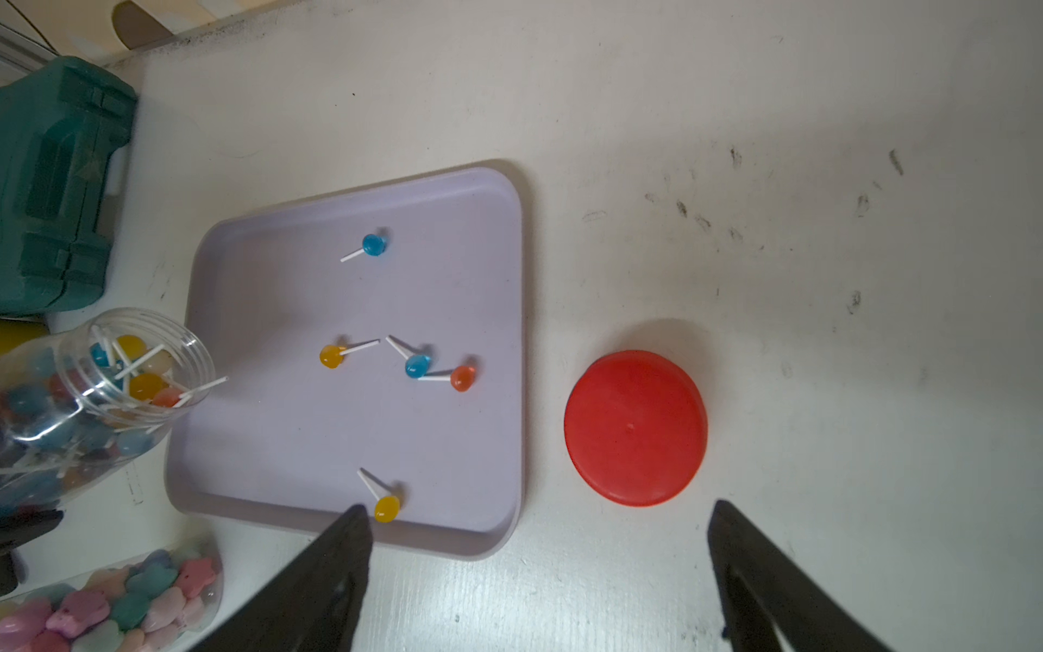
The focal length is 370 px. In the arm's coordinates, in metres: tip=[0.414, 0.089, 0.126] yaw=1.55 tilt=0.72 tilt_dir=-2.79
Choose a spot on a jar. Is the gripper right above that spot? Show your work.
Jar: at (95, 395)
Spot straight below the gripper: (586, 469)
Gap right in the picture ≈ -0.260 m
Gap up in the picture ≈ 0.031 m
Picture right, in the arm's axes = (cos(yaw), sin(yaw)) = (cos(1.55), sin(1.55)) = (0.021, 1.000)
Picture up, in the arm's axes = (-sin(yaw), cos(yaw)) = (-1.000, 0.021)
Move = gap right × picture right + gap up × picture up = -0.260 × (0.021, 1.000) + 0.031 × (-1.000, 0.021) = (-0.036, -0.259) m
Target = tip + move = (0.414, 0.089) + (-0.036, -0.259) = (0.378, -0.170) m
Length of the move = √((-0.036)² + (-0.259)²) = 0.261 m
Lined up (within 0.02 m)? 0.261 ≥ 0.02, so no
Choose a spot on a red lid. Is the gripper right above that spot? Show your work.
Red lid: at (635, 413)
Spot straight below the gripper: (586, 469)
Gap right in the picture ≈ 0.023 m
Gap up in the picture ≈ 0.025 m
Picture right, in the arm's axes = (cos(yaw), sin(yaw)) = (cos(1.55), sin(1.55)) = (0.021, 1.000)
Picture up, in the arm's axes = (-sin(yaw), cos(yaw)) = (-1.000, 0.021)
Move = gap right × picture right + gap up × picture up = 0.023 × (0.021, 1.000) + 0.025 × (-1.000, 0.021) = (-0.025, 0.024) m
Target = tip + move = (0.414, 0.089) + (-0.025, 0.024) = (0.389, 0.113) m
Length of the move = √((-0.025)² + 0.024²) = 0.035 m
Lined up (within 0.02 m)? 0.035 ≥ 0.02, so no
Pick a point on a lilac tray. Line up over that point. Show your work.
Lilac tray: at (273, 444)
Spot straight below the gripper: (586, 469)
Gap right in the picture ≈ -0.243 m
Gap up in the picture ≈ -0.002 m
Picture right, in the arm's axes = (cos(yaw), sin(yaw)) = (cos(1.55), sin(1.55)) = (0.021, 1.000)
Picture up, in the arm's axes = (-sin(yaw), cos(yaw)) = (-1.000, 0.021)
Move = gap right × picture right + gap up × picture up = -0.243 × (0.021, 1.000) + (-0.002) × (-1.000, 0.021) = (-0.003, -0.243) m
Target = tip + move = (0.414, 0.089) + (-0.003, -0.243) = (0.411, -0.154) m
Length of the move = √((-0.003)² + (-0.243)²) = 0.243 m
Lined up before the move (within 0.02 m)? 0.243 ≥ 0.02, so no
